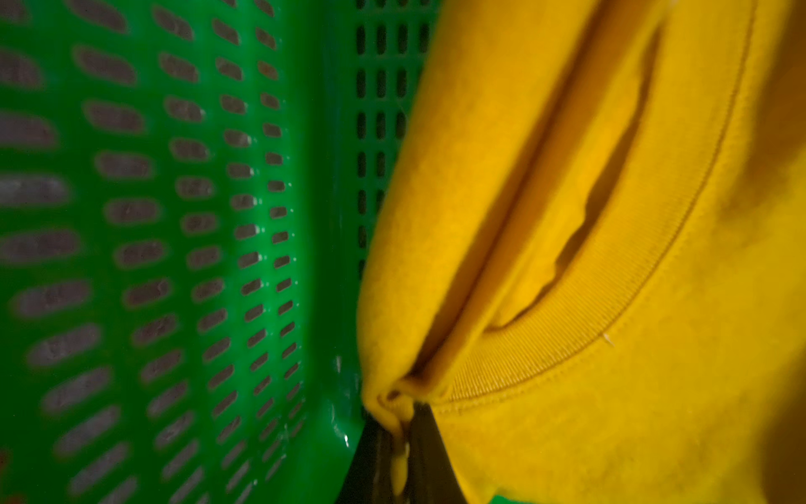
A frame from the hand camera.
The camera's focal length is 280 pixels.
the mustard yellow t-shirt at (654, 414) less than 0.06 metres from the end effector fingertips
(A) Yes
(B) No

B

